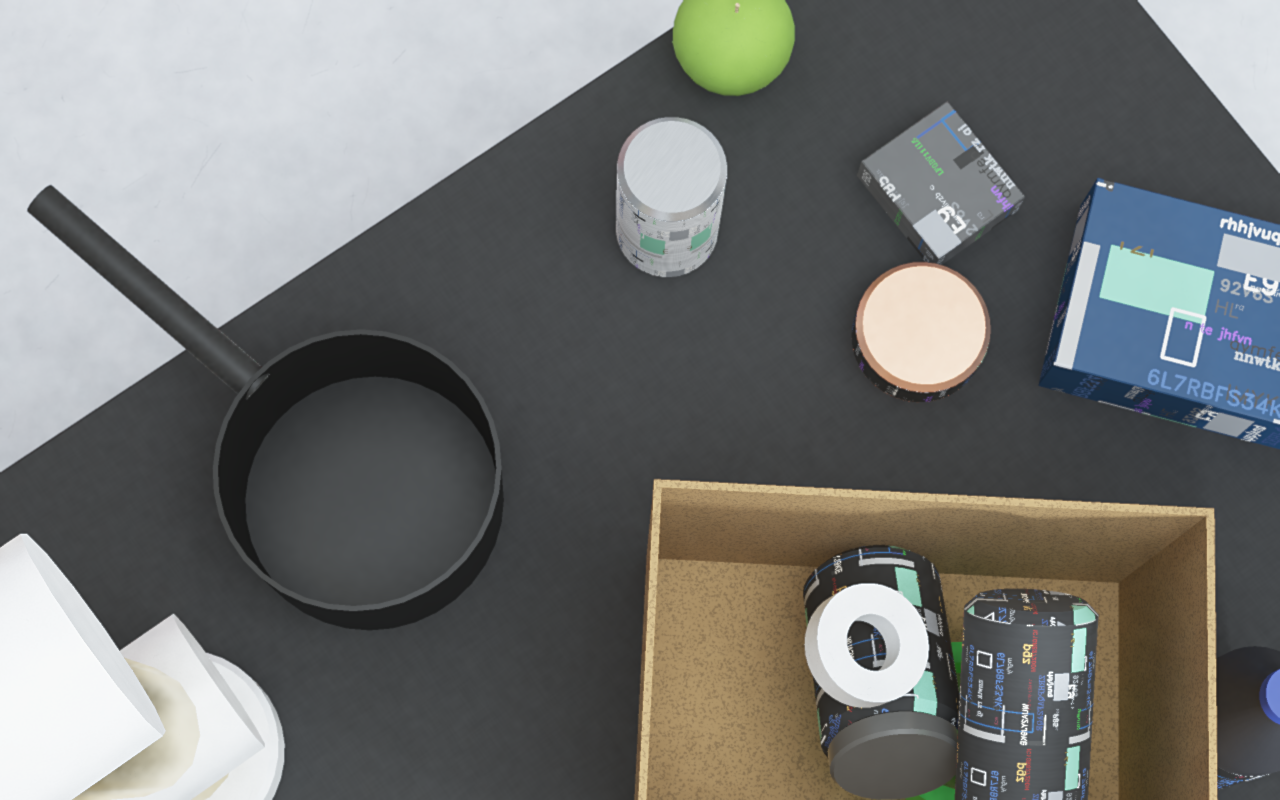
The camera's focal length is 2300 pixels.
I need to know which of the surface at [153, 663] and the pot @ [332, 453] is farther from the camera.
[A] the pot @ [332, 453] [B] the surface at [153, 663]
[A]
Compute the depth of the box @ [940, 185] in camera coordinates.
[A] 1.04 metres [B] 1.47 metres [C] 0.73 metres [D] 0.51 metres
[B]
Find the distance between the can @ [669, 196] and the camera.
[A] 0.76 metres [B] 1.37 metres
[B]
The can @ [669, 196] is how far from the box @ [940, 185]?
[A] 0.10 metres [B] 0.20 metres
[B]
Now find how far the surface at [205, 327] is from the pot @ [332, 453].
[A] 0.20 metres [B] 0.08 metres [C] 0.13 metres
[C]
What's the front-to-back distance from the surface at [491, 529] to the surface at [90, 82], relative to the camera?
[A] 4.28 metres [B] 1.37 metres [C] 2.42 metres [D] 0.77 metres
[D]
Estimate the distance between the camera and the surface at [527, 28].
[A] 9.96 metres [B] 2.17 metres [C] 21.32 metres [D] 4.65 metres
[B]
